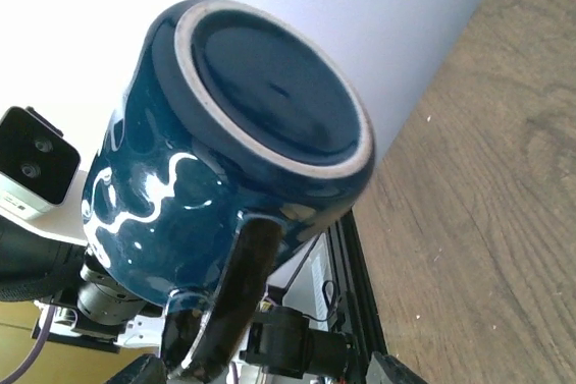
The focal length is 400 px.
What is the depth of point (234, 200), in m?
0.106
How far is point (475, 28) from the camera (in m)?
0.468
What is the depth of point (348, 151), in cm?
11.6
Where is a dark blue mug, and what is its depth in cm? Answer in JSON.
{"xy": [237, 151], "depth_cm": 9.9}
